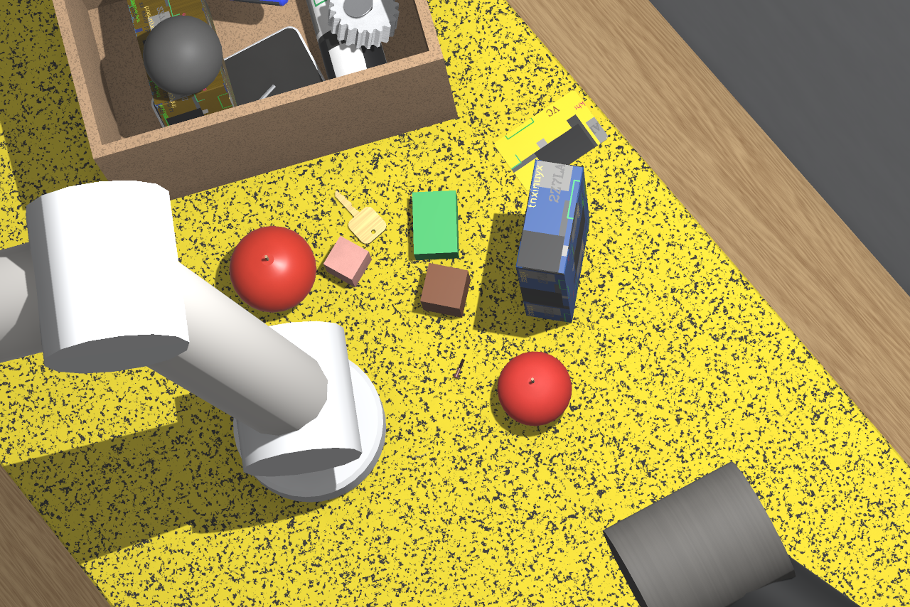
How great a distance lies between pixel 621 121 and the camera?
350.5 centimetres

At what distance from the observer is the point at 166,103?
258.2 centimetres

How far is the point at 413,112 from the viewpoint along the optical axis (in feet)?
8.610

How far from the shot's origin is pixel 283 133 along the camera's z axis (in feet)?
8.474

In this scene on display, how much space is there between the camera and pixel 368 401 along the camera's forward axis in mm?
2585

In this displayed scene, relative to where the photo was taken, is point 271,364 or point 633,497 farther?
point 633,497

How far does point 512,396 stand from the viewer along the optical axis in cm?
255.9

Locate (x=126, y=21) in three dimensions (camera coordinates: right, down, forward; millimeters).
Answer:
(-293, -251, 2712)

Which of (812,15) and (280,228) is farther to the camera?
(812,15)

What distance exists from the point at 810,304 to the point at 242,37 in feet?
3.198

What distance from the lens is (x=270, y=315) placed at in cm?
264.4

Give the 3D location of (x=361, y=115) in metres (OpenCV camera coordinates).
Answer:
(-0.080, -0.160, 2.593)

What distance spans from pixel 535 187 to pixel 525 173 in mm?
187

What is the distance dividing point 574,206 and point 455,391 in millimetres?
237

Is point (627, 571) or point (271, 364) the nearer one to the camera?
point (627, 571)

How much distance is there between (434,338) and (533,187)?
0.217m

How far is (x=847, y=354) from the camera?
11.235ft
